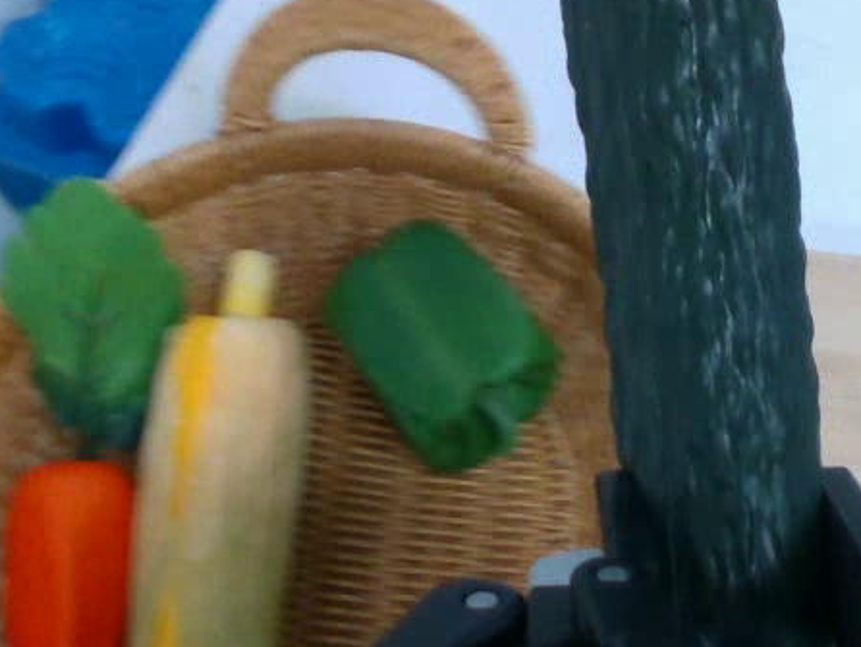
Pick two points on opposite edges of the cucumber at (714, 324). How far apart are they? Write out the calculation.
Real span ≈ 3.1 cm
Edge pixels: (606, 337), (809, 313)
Span in the image = √((809 - 606)² + (337 - 313)²) = 204 px
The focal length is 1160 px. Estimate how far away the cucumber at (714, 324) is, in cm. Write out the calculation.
Depth = focal length · real span / span in the image = 1160 · 3.1 / 204 = 17.6 cm
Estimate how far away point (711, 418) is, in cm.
17.0
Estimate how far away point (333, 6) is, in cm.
38.1
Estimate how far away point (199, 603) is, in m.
0.381
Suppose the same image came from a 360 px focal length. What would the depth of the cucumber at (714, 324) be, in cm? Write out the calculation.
Depth = focal length · real span / span in the image = 360 · 3.1 / 204 = 5.5 cm
